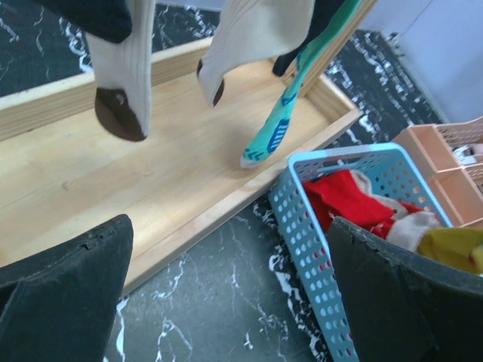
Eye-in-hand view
**Question:** What's the along-axis gap between the gripper tips and the beige sock seen at column 121, row 60? [cm] No need to be exact. Digits only.
**Answer:** 11

**Question:** Range to the wooden tray seen at column 30, row 175? [cm] No need to be exact. Digits only.
**Answer:** 35

**Question:** hmm, the beige sock seen at column 121, row 60... left of my hand or right?
**Answer:** left

**Question:** In this picture, the wooden tray seen at column 30, row 175 is left of the gripper or right?
**Answer:** left

